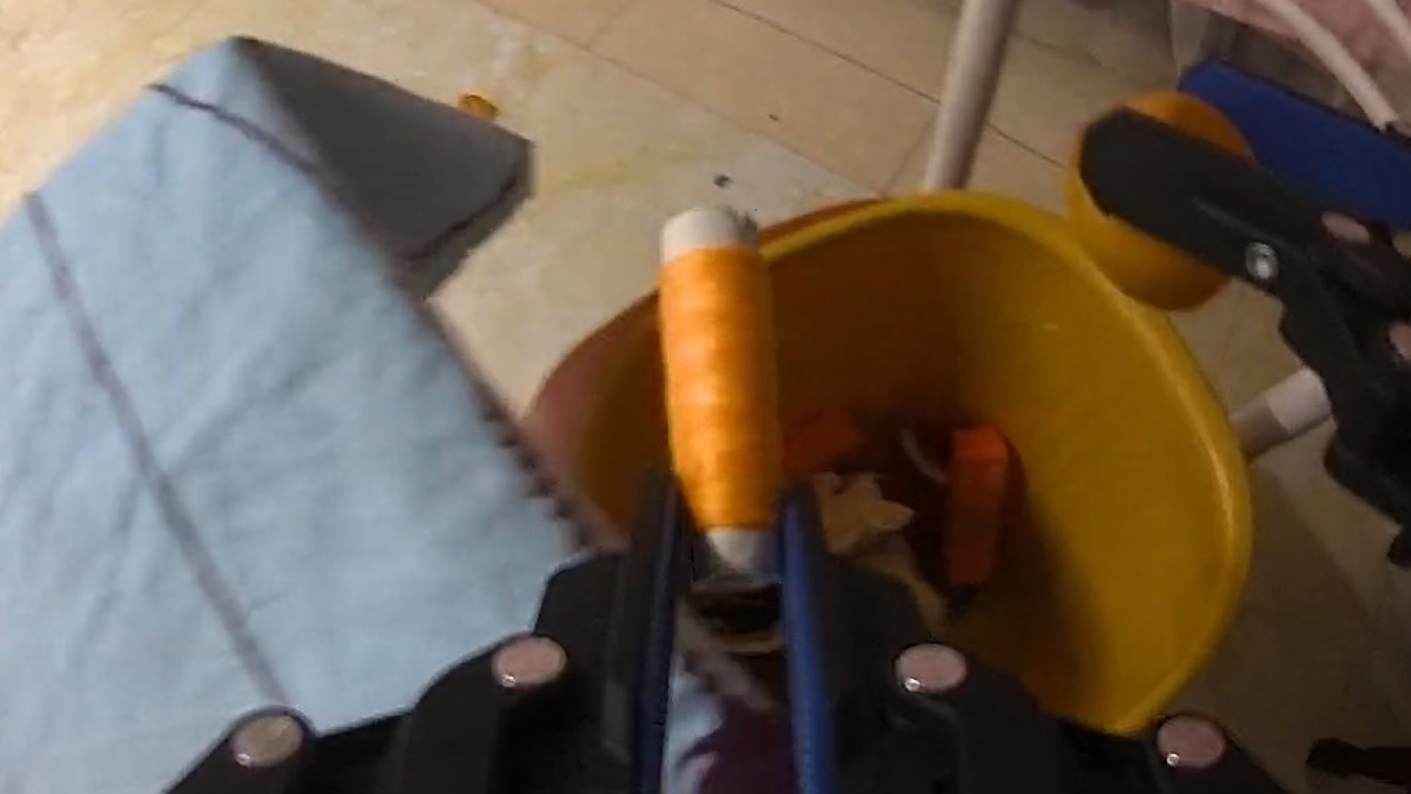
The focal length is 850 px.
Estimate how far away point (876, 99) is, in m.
1.171
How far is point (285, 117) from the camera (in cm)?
21.5
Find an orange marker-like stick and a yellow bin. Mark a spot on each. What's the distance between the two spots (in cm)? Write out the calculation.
Orange marker-like stick: at (716, 299), depth ≈ 12.5 cm
Yellow bin: at (961, 311), depth ≈ 36.9 cm
Gap across the image ≈ 10.6 cm
Depth gap = 36.9 − 12.5 = 24.4 cm
Straight-line distance = √(gap across the image² + depth gap²) = √(10.6² + 24.4²) = 26.6 cm
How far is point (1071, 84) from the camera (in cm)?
116.8
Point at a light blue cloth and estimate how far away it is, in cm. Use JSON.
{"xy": [174, 472], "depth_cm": 16.6}
